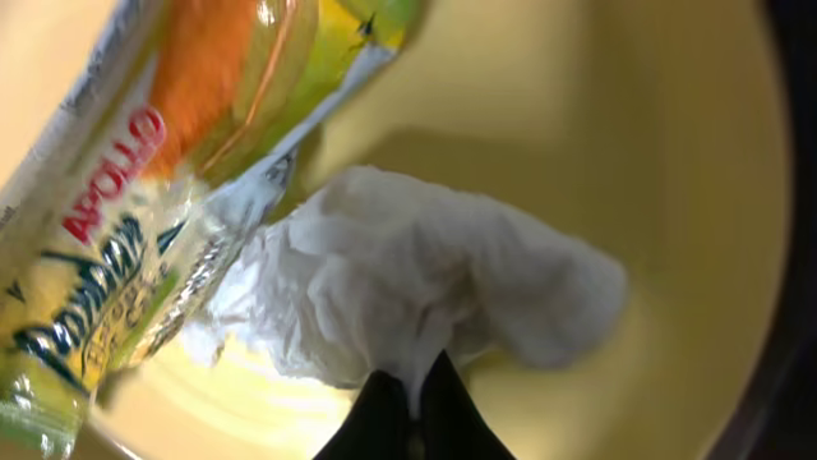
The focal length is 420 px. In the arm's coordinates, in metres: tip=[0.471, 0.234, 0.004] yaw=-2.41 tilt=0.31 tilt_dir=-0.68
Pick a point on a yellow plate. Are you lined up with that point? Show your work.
Yellow plate: pixel (589, 109)
Where the gripper would land: (404, 374)
Gap right in the image: about 0.037 m
Gap up in the image: about 0.061 m
Image right, in the arm's axes = (cos(yaw), sin(yaw)) = (cos(-2.41), sin(-2.41)) = (-0.744, -0.668)
Image up, in the arm's axes = (-sin(yaw), cos(yaw)) = (0.668, -0.744)
Move = gap right * image right + gap up * image up = 0.037 * (-0.744, -0.668) + 0.061 * (0.668, -0.744) = (0.013, -0.070) m
Goal = tip + move = (0.471, 0.234) + (0.013, -0.070) = (0.484, 0.164) m
Length of the move = sqrt(0.013^2 + (-0.070)^2) = 0.071 m
Lined up (within 0.02 m)? 0.071 >= 0.02, so no
